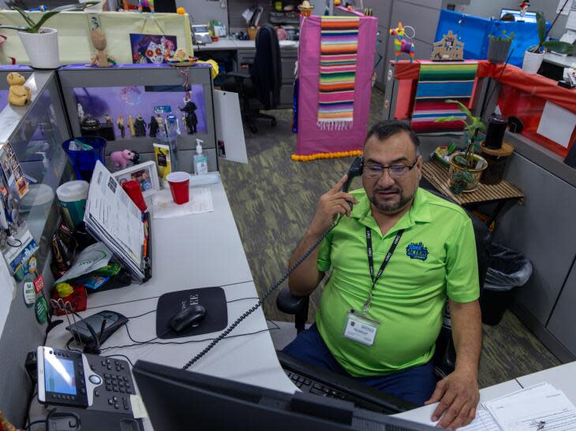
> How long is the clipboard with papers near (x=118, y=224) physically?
34 centimetres
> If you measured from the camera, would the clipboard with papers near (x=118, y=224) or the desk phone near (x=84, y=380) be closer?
the desk phone
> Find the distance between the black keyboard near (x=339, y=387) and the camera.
129 centimetres
